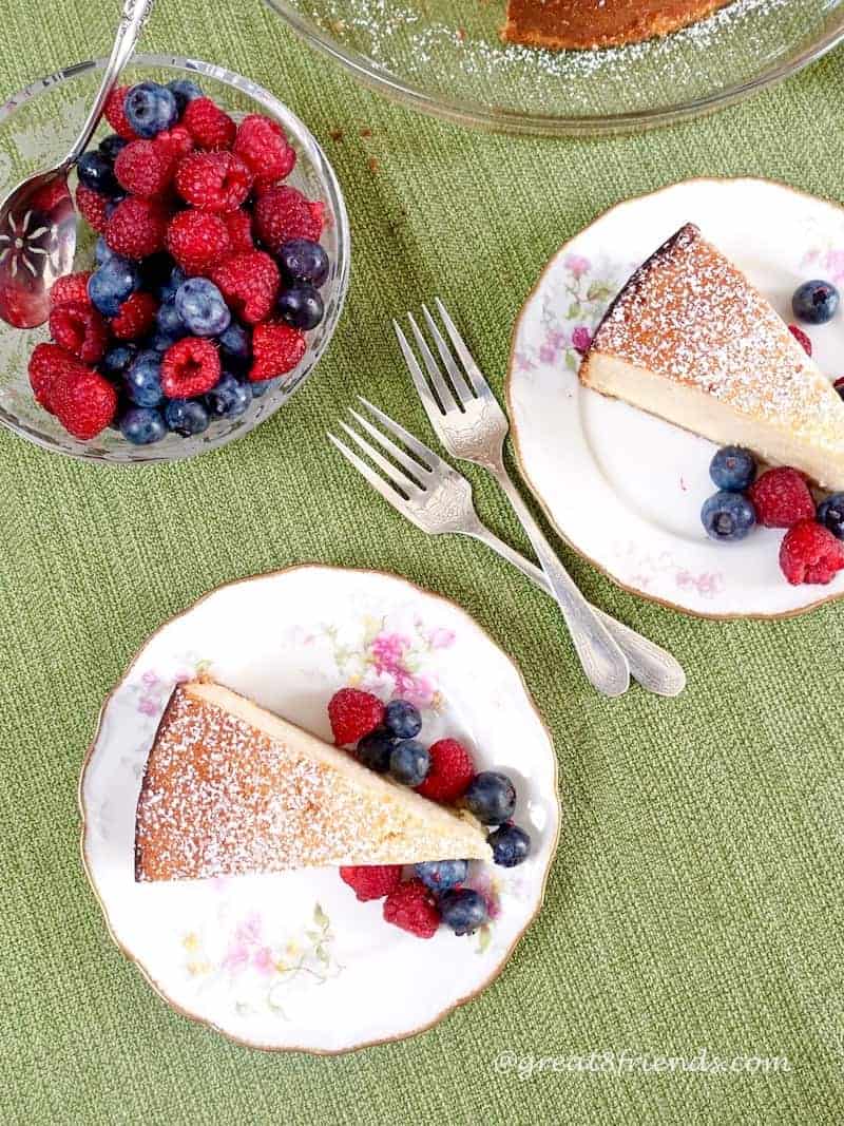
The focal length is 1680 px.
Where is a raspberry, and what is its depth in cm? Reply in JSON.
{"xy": [213, 180], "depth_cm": 55.0}
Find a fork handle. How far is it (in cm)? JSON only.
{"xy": [572, 604], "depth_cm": 61.7}
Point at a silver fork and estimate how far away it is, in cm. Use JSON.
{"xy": [484, 447], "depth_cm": 62.7}
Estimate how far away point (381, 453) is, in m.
0.633
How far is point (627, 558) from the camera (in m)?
0.621
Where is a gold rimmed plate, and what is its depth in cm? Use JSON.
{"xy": [312, 914], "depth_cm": 62.7}
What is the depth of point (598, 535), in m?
0.622
